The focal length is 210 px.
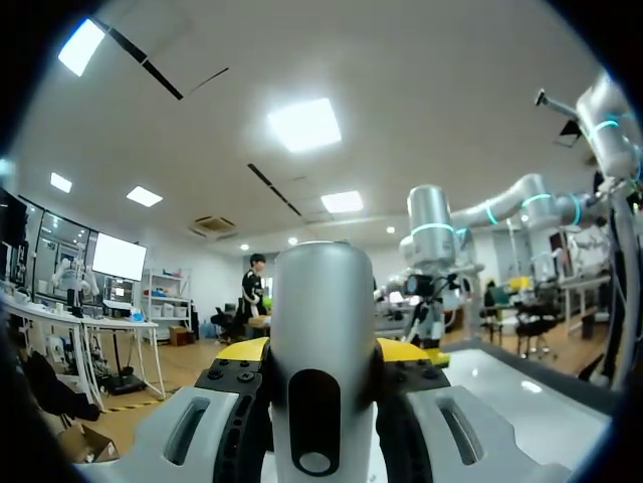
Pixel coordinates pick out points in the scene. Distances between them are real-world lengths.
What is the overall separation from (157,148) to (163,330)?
360.8 cm

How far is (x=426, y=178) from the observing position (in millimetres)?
2826

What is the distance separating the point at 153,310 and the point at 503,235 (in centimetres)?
836.2

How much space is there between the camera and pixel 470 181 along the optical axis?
2761 millimetres

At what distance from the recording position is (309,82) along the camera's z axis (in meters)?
1.40

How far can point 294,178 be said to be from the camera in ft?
9.28

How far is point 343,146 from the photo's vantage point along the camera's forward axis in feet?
7.38

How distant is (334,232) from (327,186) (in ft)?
5.78

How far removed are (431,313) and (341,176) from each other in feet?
8.97

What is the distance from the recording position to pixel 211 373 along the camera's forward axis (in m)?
0.06

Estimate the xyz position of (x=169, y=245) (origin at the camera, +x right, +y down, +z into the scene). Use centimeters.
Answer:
(-369.3, -8.3, 401.8)

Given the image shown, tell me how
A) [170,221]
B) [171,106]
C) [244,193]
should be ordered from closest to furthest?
[171,106]
[244,193]
[170,221]

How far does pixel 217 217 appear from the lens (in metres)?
3.75

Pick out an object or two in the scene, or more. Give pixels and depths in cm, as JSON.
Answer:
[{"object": "inspection probe", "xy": [324, 292], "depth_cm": 8.3}]

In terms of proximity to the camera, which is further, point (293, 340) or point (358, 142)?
point (358, 142)

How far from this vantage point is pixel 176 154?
1.94 meters

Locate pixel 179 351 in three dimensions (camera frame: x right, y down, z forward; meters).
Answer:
(-2.638, 1.849, 2.814)

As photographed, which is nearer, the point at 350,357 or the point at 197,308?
the point at 350,357
